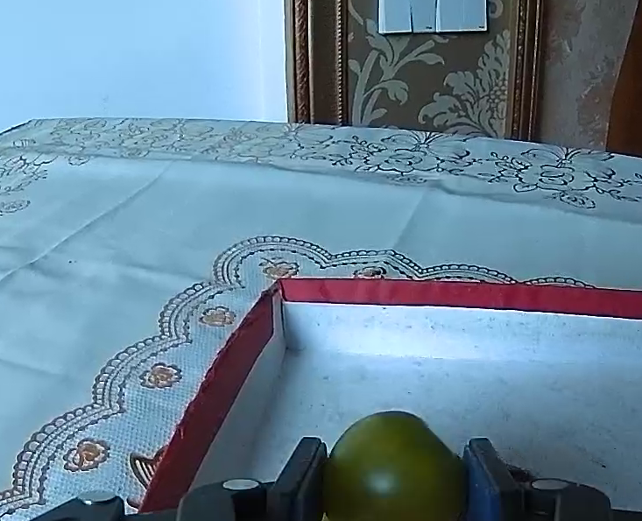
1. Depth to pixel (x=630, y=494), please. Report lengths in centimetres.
Pixel (x=630, y=494) sits about 19.5 centimetres away.
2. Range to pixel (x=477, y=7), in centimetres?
89.0 centimetres.
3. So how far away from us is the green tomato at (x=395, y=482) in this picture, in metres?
Approximately 0.131 metres.
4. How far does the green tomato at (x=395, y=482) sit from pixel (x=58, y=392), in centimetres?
Estimated: 18.5 centimetres.
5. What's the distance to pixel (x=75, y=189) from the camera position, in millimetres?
480 millimetres.
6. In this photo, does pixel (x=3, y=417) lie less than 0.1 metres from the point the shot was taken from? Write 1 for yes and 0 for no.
0
